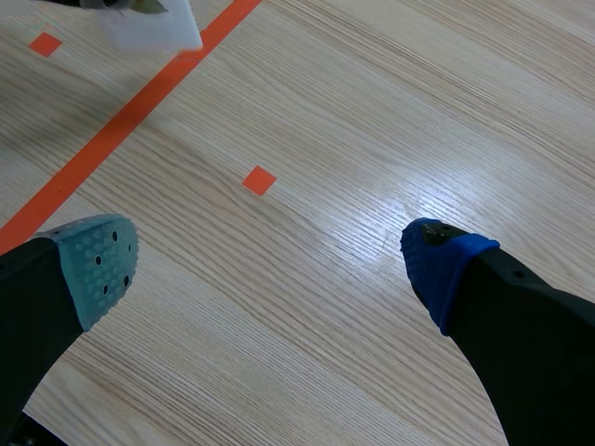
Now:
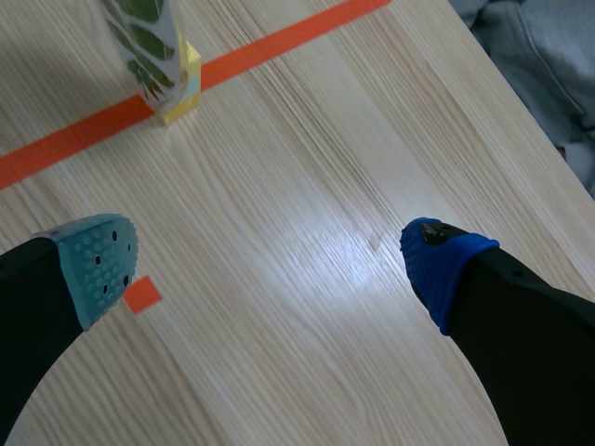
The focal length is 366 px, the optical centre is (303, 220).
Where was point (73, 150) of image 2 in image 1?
[157, 92]
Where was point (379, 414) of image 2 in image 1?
[489, 206]
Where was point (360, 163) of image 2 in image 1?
[378, 29]
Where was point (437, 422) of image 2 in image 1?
[540, 198]
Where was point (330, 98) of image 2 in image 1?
out of view
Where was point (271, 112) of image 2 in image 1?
[291, 17]
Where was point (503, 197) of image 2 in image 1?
[508, 15]
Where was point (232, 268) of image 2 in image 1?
[318, 135]
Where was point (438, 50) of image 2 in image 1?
out of view
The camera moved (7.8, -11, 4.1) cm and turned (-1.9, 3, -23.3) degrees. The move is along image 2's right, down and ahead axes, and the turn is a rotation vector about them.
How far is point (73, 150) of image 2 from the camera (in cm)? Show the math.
Same point in image 1: (157, 92)
Lens distortion: small
With the camera's turn undone = (157, 92) rotated by (1.9, -3, 23.3) degrees = (200, 23)
Disparity in x = 200 − 73 = 127 px
Pixels from centre = 200 − 303 = -103 px
Depth = (focal length × move right − pixels from centre × move ahead) ÷ disparity = (366 × 7.8 − (-103) × 4.1) ÷ 127 = (2854.8 − (-422.3)) ÷ 127 = 3277.1 ÷ 127 = 25.8 cm
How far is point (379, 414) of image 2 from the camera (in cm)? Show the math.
Same point in image 1: (489, 206)
Lens distortion: small
With the camera's turn undone = (489, 206) rotated by (1.9, -3, 23.3) degrees = (459, 264)
Disparity in y = 264 − 414 = -150 px
Pixels from centre = 264 − 220 = 44 px
Depth = (focal length × move down − pixels from centre × move ahead) ÷ disparity = (366 × (-11) − 44 × 4.1) ÷ (-150) = (-4026 − 180.4) ÷ (-150) = -4206.4 ÷ (-150) = 28.0 cm
